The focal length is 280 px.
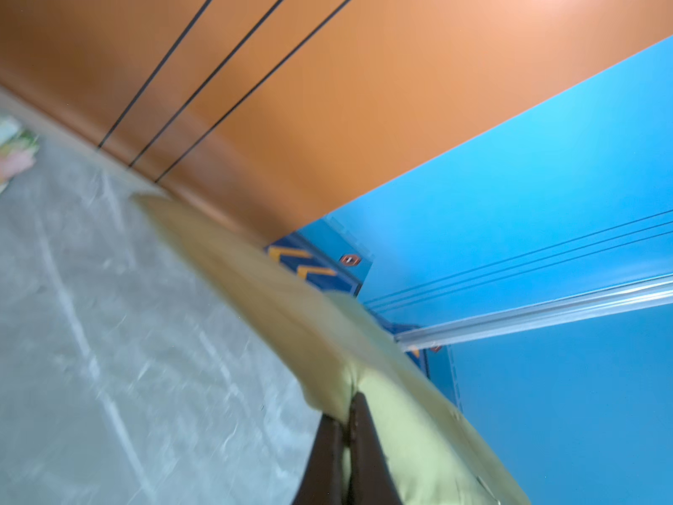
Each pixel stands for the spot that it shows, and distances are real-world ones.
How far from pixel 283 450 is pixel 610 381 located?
711 mm

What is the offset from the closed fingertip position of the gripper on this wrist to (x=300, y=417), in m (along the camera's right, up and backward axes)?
(-0.065, -0.220, -0.409)

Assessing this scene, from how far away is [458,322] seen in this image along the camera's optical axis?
32.78 inches

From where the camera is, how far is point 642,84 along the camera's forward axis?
0.30 meters

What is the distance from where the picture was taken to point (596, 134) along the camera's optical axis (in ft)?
1.14

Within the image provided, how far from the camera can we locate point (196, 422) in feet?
1.21

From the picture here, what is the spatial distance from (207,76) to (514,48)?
32.4 cm

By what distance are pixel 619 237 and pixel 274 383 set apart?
67.4 cm

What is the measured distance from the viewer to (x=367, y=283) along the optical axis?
0.67 meters

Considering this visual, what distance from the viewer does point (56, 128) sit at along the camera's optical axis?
1.157ft

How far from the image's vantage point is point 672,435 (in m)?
0.53

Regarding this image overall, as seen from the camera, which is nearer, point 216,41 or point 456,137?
point 216,41

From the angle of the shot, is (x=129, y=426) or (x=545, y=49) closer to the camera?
(x=545, y=49)

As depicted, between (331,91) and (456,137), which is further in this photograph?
(456,137)

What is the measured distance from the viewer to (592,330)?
663 millimetres

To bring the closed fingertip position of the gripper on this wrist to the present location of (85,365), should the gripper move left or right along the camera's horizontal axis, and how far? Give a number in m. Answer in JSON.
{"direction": "left", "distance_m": 0.260}

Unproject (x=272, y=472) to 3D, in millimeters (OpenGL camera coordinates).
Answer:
(-95, -307, -432)

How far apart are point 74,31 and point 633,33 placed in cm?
54.8

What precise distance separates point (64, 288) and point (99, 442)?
15.1 cm

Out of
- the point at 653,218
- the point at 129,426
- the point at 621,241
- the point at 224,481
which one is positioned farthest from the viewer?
the point at 621,241

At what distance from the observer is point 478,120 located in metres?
0.34

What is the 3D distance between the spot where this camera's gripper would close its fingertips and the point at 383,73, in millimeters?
313

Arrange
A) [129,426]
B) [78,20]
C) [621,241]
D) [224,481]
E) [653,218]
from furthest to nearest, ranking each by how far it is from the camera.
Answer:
[621,241] → [653,218] → [224,481] → [129,426] → [78,20]

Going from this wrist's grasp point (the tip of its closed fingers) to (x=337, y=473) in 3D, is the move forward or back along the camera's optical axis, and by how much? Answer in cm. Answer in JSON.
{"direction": "back", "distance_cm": 3.2}

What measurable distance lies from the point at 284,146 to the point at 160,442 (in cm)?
36.3

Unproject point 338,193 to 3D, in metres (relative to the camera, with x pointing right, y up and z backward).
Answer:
(0.004, 0.087, -0.442)

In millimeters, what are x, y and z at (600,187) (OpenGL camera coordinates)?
(403, 93, -414)
